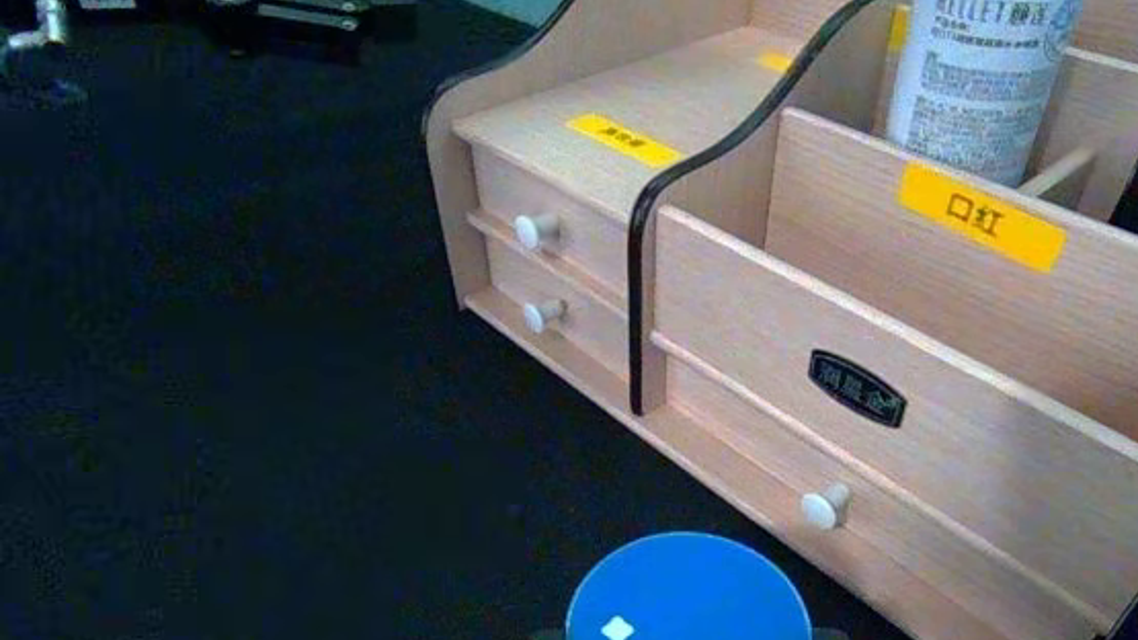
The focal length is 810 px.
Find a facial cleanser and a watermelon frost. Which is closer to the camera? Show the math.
Facial cleanser: pixel (987, 56), depth ≈ 21.6 cm
Watermelon frost: pixel (687, 636), depth ≈ 15.3 cm
Compare the depths: 15.3 < 21.6
Closer to the camera: watermelon frost
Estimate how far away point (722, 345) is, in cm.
25.1
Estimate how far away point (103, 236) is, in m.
0.40
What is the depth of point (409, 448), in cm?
29.4
